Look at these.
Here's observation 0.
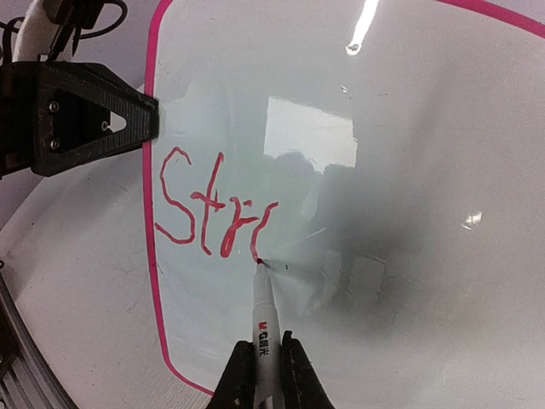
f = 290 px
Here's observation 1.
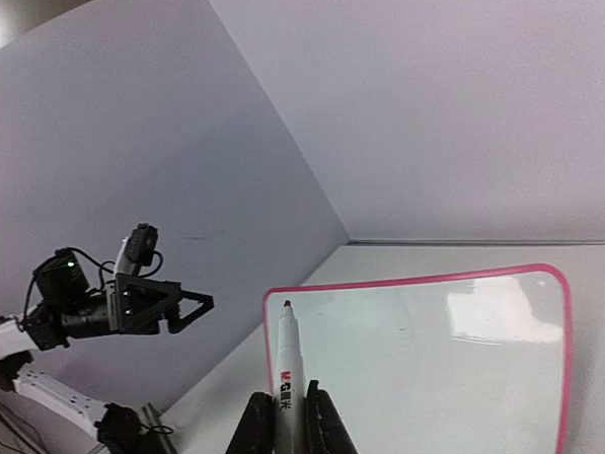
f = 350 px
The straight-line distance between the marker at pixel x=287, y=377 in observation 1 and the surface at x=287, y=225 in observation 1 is 0.872m.
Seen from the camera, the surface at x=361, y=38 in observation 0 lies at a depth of 0.099m.
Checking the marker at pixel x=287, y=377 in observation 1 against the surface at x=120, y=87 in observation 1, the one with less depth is the marker at pixel x=287, y=377 in observation 1.
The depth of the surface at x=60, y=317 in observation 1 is 0.383m.
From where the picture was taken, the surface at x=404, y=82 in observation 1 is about 0.622m away.
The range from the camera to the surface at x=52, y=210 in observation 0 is 0.400m.
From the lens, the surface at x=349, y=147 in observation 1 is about 0.843m away.
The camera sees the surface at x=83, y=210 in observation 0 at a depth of 0.387m.
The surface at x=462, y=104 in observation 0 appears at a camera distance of 0.093m.
